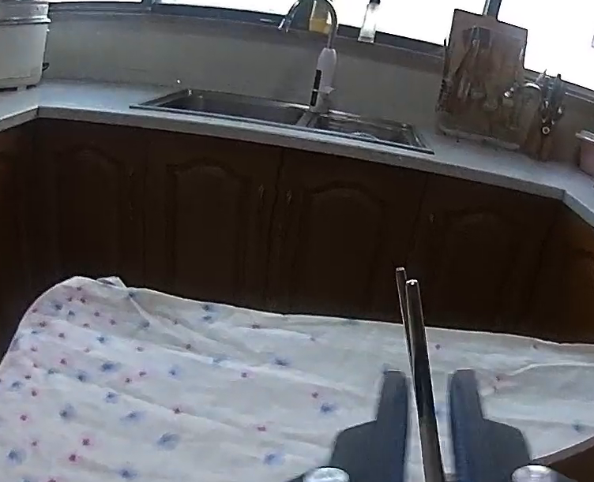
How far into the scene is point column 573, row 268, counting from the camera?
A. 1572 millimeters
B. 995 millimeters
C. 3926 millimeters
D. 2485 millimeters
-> B.
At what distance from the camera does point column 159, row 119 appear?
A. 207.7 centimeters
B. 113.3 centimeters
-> B.
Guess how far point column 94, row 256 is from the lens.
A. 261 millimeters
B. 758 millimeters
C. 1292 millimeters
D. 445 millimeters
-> C.
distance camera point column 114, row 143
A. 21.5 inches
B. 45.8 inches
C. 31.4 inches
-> B.
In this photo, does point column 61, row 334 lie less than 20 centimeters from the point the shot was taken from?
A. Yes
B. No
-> B.
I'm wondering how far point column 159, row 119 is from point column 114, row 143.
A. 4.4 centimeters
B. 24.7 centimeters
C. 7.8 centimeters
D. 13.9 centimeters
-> D.
